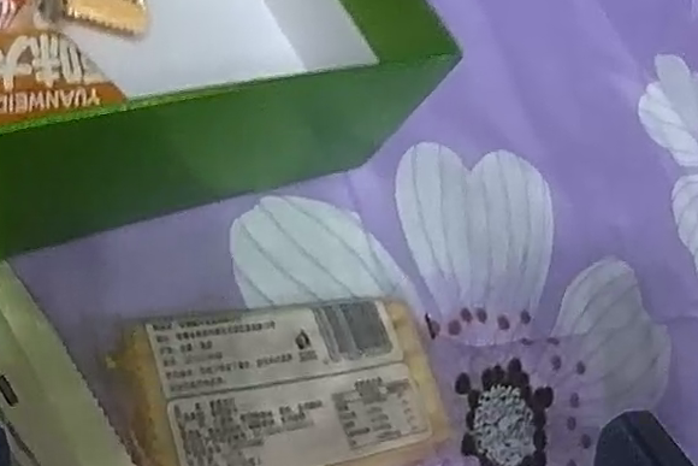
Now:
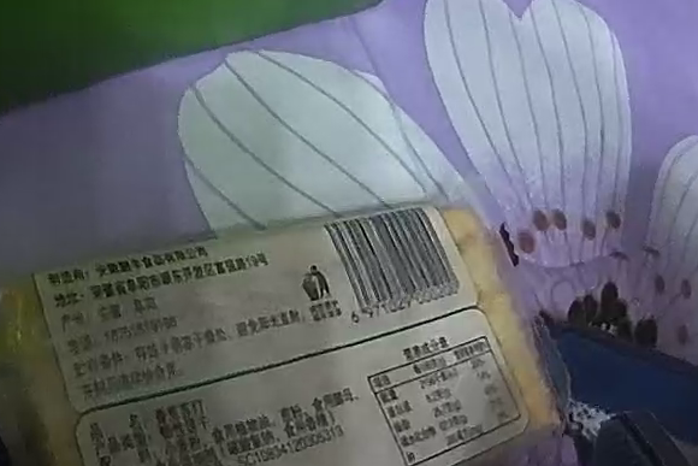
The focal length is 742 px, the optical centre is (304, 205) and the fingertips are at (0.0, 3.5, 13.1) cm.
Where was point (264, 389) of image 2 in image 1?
[270, 396]
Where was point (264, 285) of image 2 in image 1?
[272, 339]
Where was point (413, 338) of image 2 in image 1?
[361, 376]
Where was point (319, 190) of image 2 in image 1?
[313, 285]
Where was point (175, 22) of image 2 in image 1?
[232, 177]
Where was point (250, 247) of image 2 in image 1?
[266, 317]
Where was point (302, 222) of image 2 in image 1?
[298, 305]
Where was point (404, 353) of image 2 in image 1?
[355, 384]
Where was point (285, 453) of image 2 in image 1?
[281, 432]
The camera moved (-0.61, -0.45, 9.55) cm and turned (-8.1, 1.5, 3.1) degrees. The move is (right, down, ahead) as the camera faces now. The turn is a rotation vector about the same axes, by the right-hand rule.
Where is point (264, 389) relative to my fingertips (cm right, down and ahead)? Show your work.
In image 1: (270, 396)
Lens distortion: small
Corrected for the turn = (270, 396) rotated by (8.1, -1.5, -3.1) degrees = (259, 290)
Shift in y = 290 − 389 = -99 px
Pixels from centre = 290 − 205 = 85 px
Depth = (focal length × move down − pixels from centre × move ahead) ÷ shift = (742 × (-0.45) − 85 × 9.55) ÷ (-99) = (-333.9 − 811.75) ÷ (-99) = -1145.65 ÷ (-99) = 11.6 cm
Right of the camera = (x − centre x) × depth ÷ focal length = (264 − 304) × 11.6 ÷ 742 = -0.6 cm
Down from the camera = (y − centre y) × depth ÷ focal length = (389 − 205) × 11.6 ÷ 742 = 2.9 cm
Offset = (right, down, depth) − fingertips = (-0.6, 2.9, 11.6) − (0.0, 3.5, 13.1) = (-0.6, -0.6, -1.5) cm
Is that point where the fingertips would close? yes
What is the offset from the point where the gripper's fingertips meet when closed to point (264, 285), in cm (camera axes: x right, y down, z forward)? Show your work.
In image 1: (272, 339)
Lens distortion: small
Corrected for the turn = (272, 339) rotated by (8.1, -1.5, -3.1) degrees = (258, 235)
Shift in y = 235 − 285 = -50 px
Pixels from centre = 235 − 205 = 30 px
Depth = (focal length × move down − pixels from centre × move ahead) ÷ shift = (742 × (-0.45) − 30 × 9.55) ÷ (-50) = (-333.9 − 286.5) ÷ (-50) = -620.4 ÷ (-50) = 12.4 cm
Right of the camera = (x − centre x) × depth ÷ focal length = (264 − 304) × 12.4 ÷ 742 = -0.7 cm
Down from the camera = (y − centre y) × depth ÷ focal length = (285 − 205) × 12.4 ÷ 742 = 1.3 cm
Offset = (right, down, depth) − fingertips = (-0.7, 1.3, 12.4) − (0.0, 3.5, 13.1) = (-0.7, -2.2, -0.7) cm
Is that point where the fingertips would close? no
